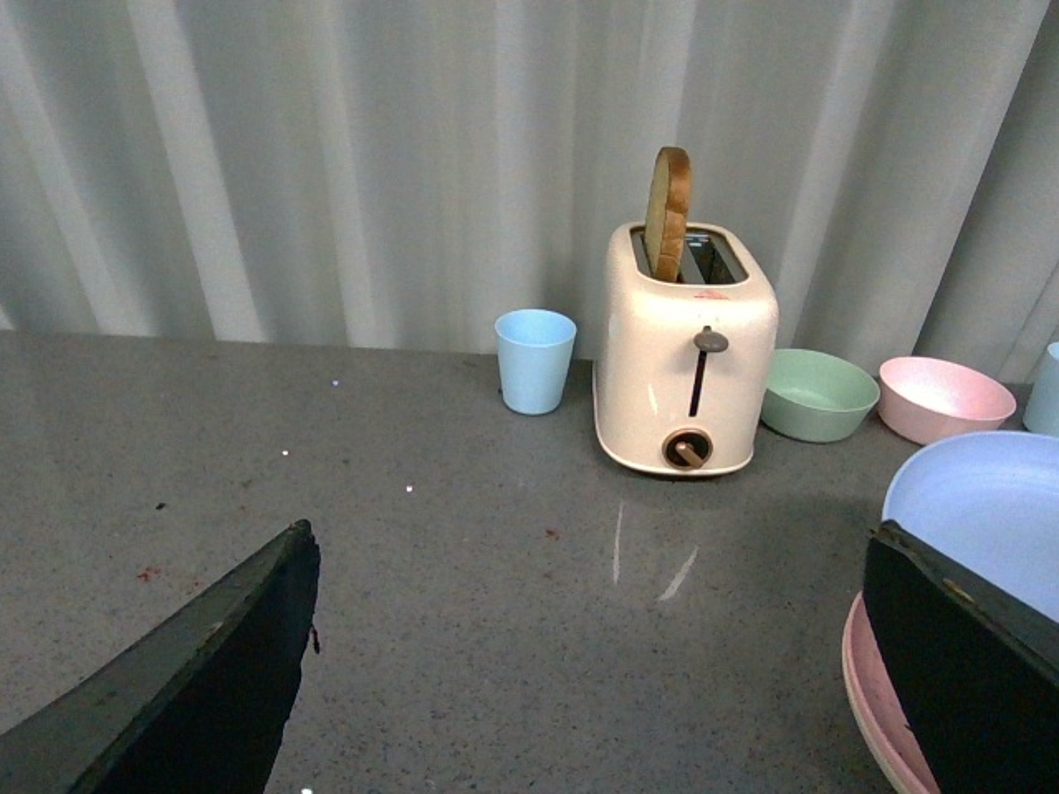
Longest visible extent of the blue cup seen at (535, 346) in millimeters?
It comes to about 108 mm.
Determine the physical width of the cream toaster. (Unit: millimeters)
About 130 mm, judging by the image.
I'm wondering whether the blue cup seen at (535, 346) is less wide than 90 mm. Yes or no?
Yes
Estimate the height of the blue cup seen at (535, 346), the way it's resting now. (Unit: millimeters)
It stands 79 mm high.
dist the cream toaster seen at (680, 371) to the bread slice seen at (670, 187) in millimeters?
Straight line: 149 mm.
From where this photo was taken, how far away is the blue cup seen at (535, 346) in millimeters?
Maybe 602 mm.
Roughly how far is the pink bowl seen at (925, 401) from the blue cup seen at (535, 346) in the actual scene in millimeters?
I get 421 mm.
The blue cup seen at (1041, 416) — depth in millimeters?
It's roughly 644 mm from the lens.
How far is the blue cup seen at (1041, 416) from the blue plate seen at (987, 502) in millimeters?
It comes to 357 mm.
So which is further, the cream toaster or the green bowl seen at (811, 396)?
The green bowl is further away.
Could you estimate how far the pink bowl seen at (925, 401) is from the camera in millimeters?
Close to 686 mm.
